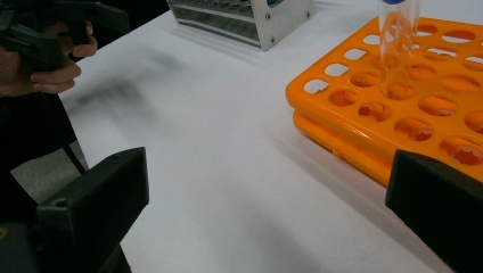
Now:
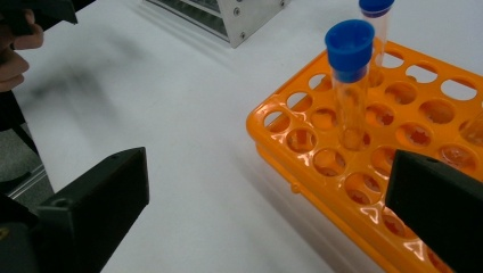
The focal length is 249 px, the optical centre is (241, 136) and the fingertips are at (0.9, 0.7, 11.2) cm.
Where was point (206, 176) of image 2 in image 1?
[242, 155]
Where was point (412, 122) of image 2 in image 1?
[457, 72]
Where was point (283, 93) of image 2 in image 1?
[320, 64]
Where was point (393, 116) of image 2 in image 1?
[435, 71]
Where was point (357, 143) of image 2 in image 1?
[402, 92]
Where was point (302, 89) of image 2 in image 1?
[339, 60]
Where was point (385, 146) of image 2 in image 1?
[431, 94]
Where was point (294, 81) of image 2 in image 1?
[331, 54]
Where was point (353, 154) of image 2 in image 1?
[399, 102]
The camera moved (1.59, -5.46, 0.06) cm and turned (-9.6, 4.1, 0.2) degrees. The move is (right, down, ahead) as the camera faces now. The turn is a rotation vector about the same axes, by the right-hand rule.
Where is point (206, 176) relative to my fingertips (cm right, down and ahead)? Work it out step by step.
Match in image 1: (242, 155)
Lens distortion: small
Corrected for the turn = (242, 155) rotated by (9.6, -4.1, -0.2) degrees = (224, 113)
Shift in y = 113 - 176 = -63 px
Pixels from centre = 113 - 136 = -23 px
Depth = (focal length * move down - pixels from centre * move ahead) / shift = (249 * (-5.46) - (-23) * 0.06) / (-63) = (-1359.54 - (-1.38)) / (-63) = -1358.16 / (-63) = 21.6 cm
Right of the camera = (x - centre x) * depth / focal length = (206 - 241) * 21.6 / 249 = -3.0 cm
Down from the camera = (y - centre y) * depth / focal length = (176 - 136) * 21.6 / 249 = 3.5 cm
Offset = (right, down, depth) - fingertips = (-3.0, 3.5, 21.6) - (0.9, 0.7, 11.2) = (-3.9, 2.8, 10.4) cm
Would closing now pinch that exact spot? no
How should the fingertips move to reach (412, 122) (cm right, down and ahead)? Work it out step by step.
Match in image 1: (457, 72)
Lens distortion: small
Corrected for the turn = (457, 72) rotated by (9.6, -4.1, -0.2) degrees = (438, 30)
Shift in y = 30 - 122 = -92 px
Pixels from centre = 30 - 136 = -106 px
Depth = (focal length * move down - pixels from centre * move ahead) / shift = (249 * (-5.46) - (-106) * 0.06) / (-92) = (-1359.54 - (-6.36)) / (-92) = -1353.18 / (-92) = 14.7 cm
Right of the camera ~ 10.3 cm
Down from the camera ~ -0.8 cm
Offset = (right, down, depth) - fingertips = (10.3, -0.8, 14.7) - (0.9, 0.7, 11.2) = (9.4, -1.5, 3.5) cm
Would closing now pinch that exact spot? no
